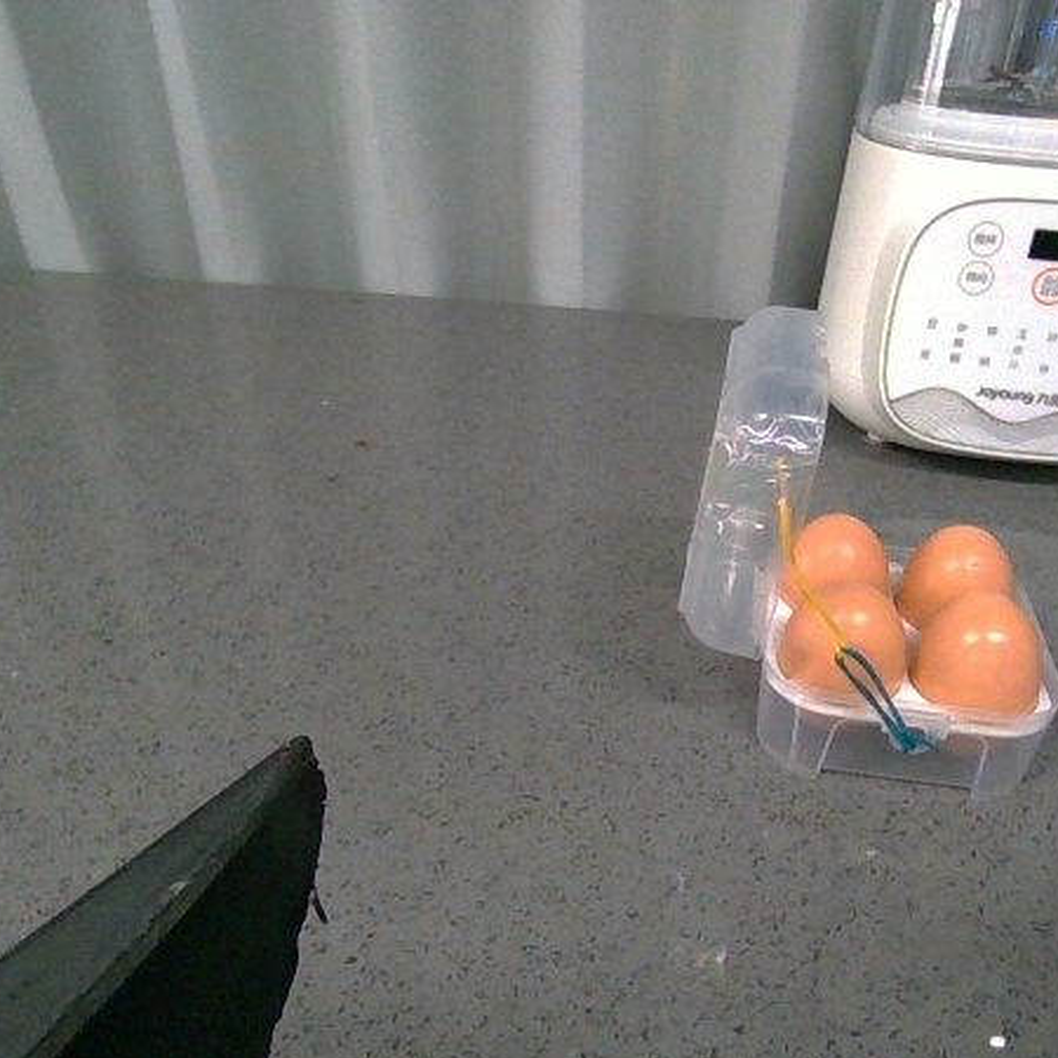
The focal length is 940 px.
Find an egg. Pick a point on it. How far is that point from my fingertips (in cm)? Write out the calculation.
Where the fingertips would meet: at (701, 776), depth ≈ 10.2 cm
Egg: at (979, 659), depth ≈ 30.6 cm
Forward = object depth - fingertip depth = 30.6 - 10.2 = 20.4 cm
Right of the fingertips ≈ 10.9 cm
Down from the fingertips ≈ 0.5 cm
Distance = sqrt(forward^2 + right^2 + down^2) = sqrt(20.4^2 + 10.9^2 + 0.5^2) = 23.1 cm
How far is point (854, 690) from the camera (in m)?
0.306
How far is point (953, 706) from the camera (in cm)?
30.9
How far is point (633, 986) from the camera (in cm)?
25.8
